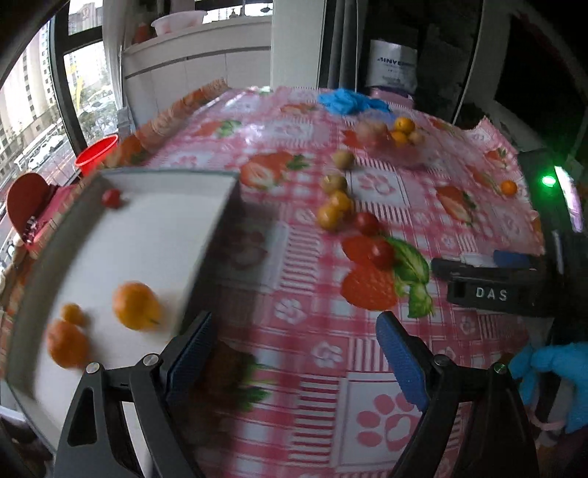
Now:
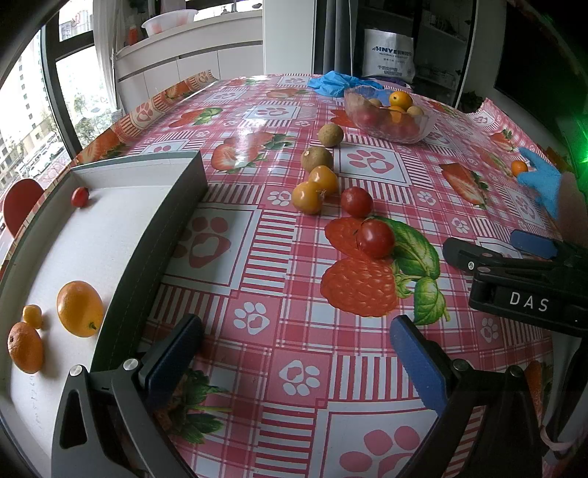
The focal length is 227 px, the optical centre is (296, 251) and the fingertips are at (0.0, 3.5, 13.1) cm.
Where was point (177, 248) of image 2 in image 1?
[220, 254]
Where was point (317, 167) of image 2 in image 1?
[335, 192]
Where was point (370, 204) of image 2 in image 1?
[376, 224]
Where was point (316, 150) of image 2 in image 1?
[334, 177]
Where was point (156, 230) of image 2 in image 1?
[211, 242]
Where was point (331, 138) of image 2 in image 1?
[345, 163]
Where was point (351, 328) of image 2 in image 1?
[363, 319]
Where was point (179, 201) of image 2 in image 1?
[222, 216]
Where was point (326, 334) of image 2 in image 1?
[344, 323]
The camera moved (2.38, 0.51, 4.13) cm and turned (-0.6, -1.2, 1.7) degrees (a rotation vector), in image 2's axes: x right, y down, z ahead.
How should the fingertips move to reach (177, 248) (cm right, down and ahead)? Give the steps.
Match in image 1: (220, 254)
Lens distortion: too large to triangulate
Depth ≈ 14.2 cm
Right of the camera ≈ -8.3 cm
Down from the camera ≈ -0.3 cm
From the fingertips = (right, down, depth) - fingertips = (-8.3, -0.3, 14.2) - (0.0, 3.5, 13.1) = (-8.3, -3.8, 1.1) cm
Between the fingers? no
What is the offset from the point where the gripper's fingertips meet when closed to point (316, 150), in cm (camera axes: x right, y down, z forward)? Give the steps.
Match in image 1: (334, 177)
Lens distortion: too large to triangulate
Depth ≈ 17.2 cm
Right of the camera ≈ 1.6 cm
Down from the camera ≈ -8.2 cm
From the fingertips = (right, down, depth) - fingertips = (1.6, -8.2, 17.2) - (0.0, 3.5, 13.1) = (1.6, -11.7, 4.1) cm
Between the fingers? no
